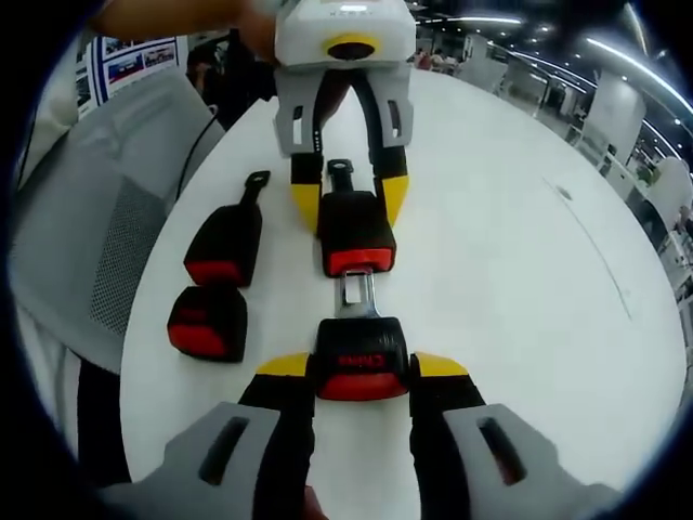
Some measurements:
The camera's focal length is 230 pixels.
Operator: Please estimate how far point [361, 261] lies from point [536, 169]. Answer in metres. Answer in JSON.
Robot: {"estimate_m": 0.425}
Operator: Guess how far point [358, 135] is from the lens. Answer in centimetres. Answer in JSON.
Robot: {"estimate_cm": 31.1}
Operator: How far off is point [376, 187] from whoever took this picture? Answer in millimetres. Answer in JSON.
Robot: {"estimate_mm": 172}
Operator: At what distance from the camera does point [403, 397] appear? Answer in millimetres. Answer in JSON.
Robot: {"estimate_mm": 123}
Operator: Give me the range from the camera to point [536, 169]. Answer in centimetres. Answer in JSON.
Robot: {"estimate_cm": 31.5}
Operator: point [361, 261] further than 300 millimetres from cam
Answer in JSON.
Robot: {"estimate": false}
